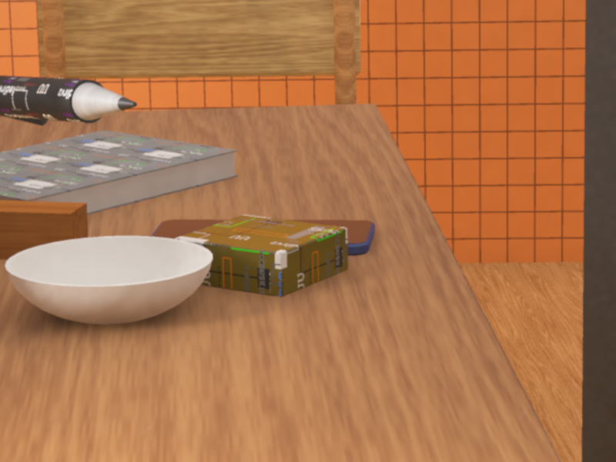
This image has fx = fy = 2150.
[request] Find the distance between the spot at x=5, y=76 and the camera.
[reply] About 0.84 m from the camera.
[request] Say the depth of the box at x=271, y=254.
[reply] Around 1.33 m.
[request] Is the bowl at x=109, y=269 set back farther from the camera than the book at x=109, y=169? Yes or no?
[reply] No
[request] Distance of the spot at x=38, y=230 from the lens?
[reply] It's roughly 1.43 m from the lens.
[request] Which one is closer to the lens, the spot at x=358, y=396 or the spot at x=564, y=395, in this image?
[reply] Looks like the spot at x=358, y=396.
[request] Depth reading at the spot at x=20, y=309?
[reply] Estimated at 1.32 m.
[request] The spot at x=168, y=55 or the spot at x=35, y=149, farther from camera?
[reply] It's the spot at x=168, y=55.
